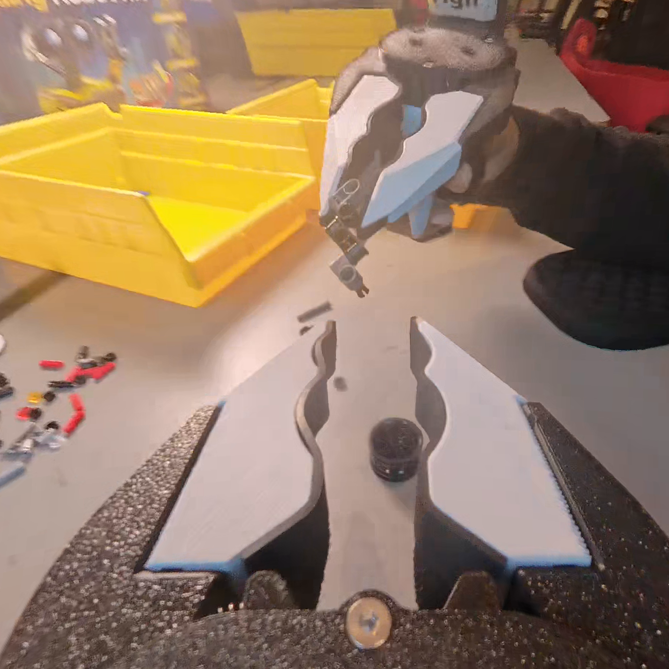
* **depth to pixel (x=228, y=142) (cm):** 48.4
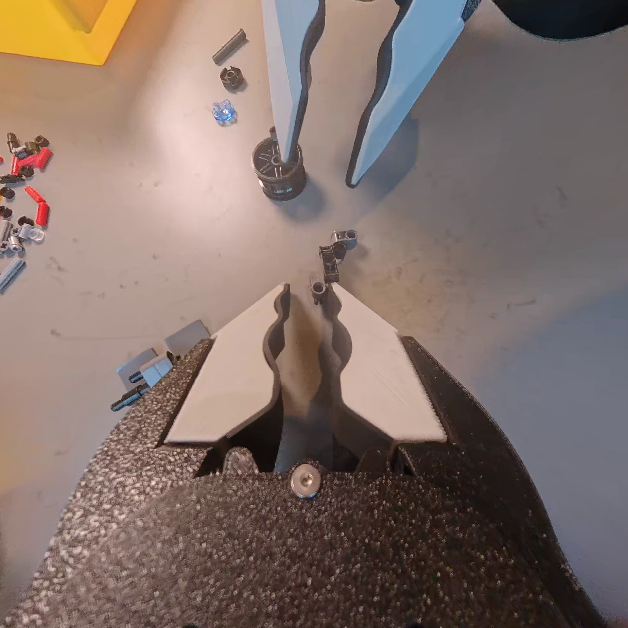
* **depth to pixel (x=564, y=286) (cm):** 14.3
